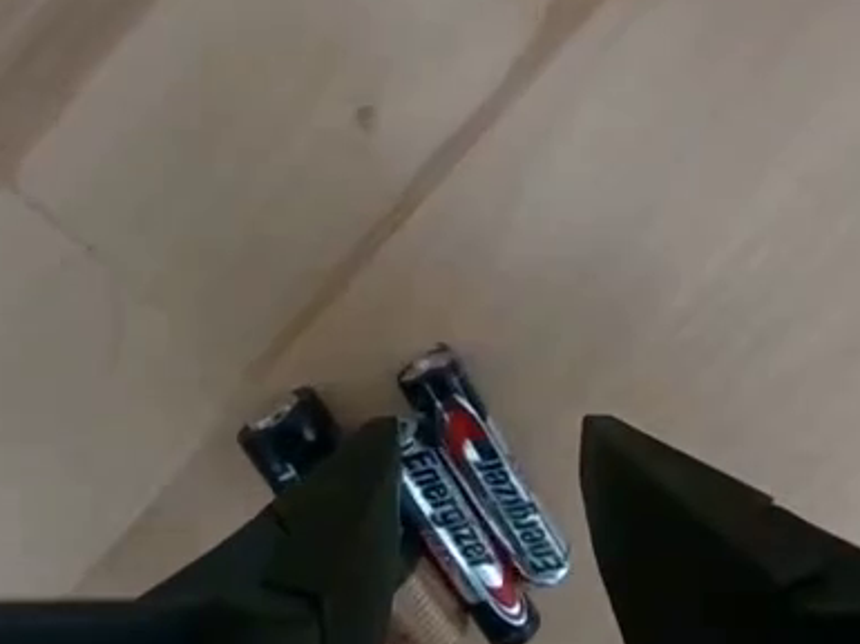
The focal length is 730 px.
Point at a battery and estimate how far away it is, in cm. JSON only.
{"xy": [436, 383], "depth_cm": 11.1}
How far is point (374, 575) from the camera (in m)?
0.087
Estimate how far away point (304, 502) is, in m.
0.075
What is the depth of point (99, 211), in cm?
10.6
